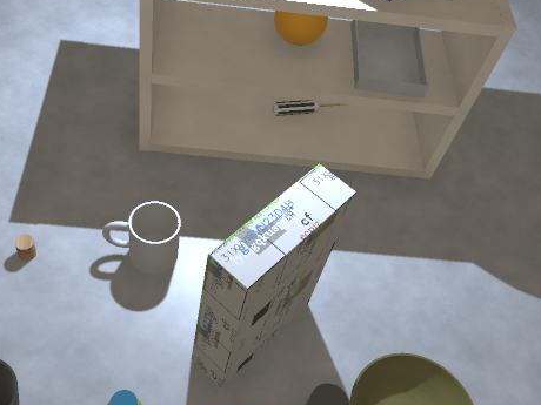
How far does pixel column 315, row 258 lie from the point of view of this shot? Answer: Roughly 786 millimetres.
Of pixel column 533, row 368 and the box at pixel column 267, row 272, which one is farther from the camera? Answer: Pixel column 533, row 368.
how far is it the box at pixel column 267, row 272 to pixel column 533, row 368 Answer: Roughly 493 millimetres.
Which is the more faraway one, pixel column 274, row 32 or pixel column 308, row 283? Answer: Pixel column 274, row 32.
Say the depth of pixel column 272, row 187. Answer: Roughly 1056 millimetres.
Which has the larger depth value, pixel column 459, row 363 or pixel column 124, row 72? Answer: Pixel column 124, row 72.
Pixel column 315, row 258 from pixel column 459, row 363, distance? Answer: Roughly 293 millimetres.
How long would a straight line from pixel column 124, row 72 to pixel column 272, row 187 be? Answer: Roughly 348 millimetres.
